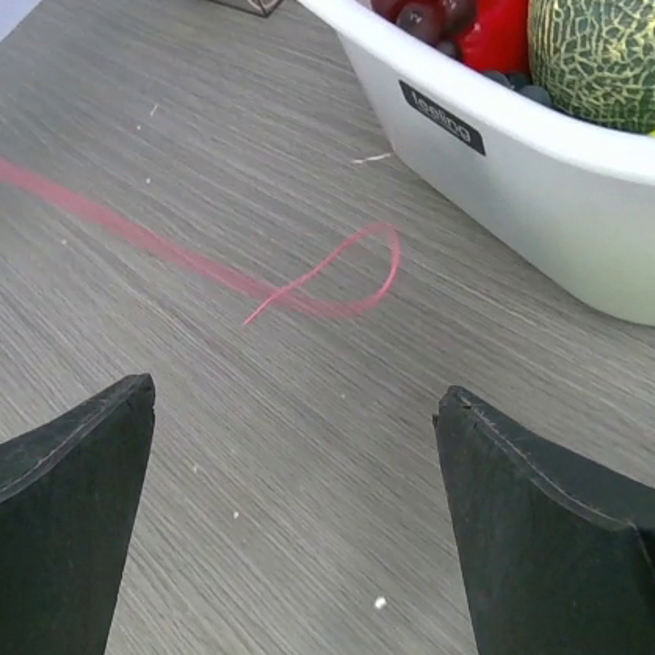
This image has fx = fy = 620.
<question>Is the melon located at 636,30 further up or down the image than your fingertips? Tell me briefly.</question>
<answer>In the image, the melon located at 636,30 appears further up.</answer>
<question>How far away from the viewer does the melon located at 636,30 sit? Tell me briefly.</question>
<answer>About 21.7 cm.</answer>
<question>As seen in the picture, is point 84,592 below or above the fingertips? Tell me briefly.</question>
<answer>In the picture, point 84,592 is below the fingertips.</answer>
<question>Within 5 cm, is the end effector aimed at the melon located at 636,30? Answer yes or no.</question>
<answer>no</answer>
